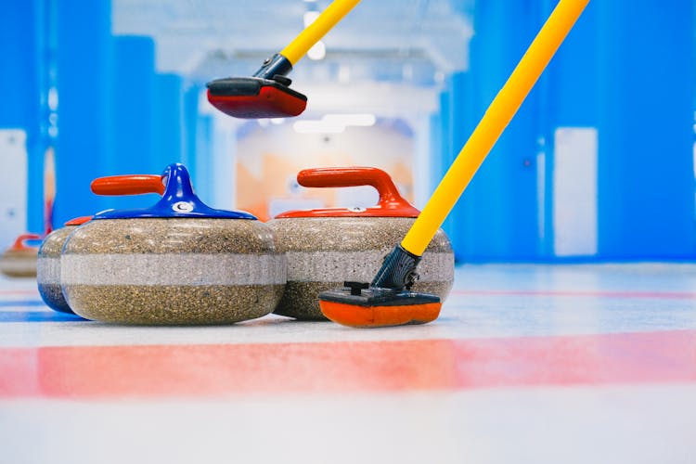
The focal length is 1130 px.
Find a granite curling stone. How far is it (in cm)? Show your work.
Location: (173, 263)
Edge pixels: (61, 264), (284, 263)
Size in the image = √((284 − 61)² + (264 − 263)²) = 223 px
Actual size ≈ 28.0 cm
Distance from the camera = focal length × actual size ÷ size in the image = 1130 × 28.0 ÷ 223 = 141.9 cm
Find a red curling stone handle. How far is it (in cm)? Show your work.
Location: (356, 181)
Edge pixels: (300, 171), (417, 210)
Size in the image = √((417 − 300)² + (210 − 171)²) = 123 px
Actual size ≈ 17.2 cm
Distance from the camera = focal length × actual size ÷ size in the image = 1130 × 17.2 ÷ 123 = 158.0 cm
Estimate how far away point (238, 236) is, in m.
1.44
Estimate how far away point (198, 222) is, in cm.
143.4
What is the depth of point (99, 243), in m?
1.42
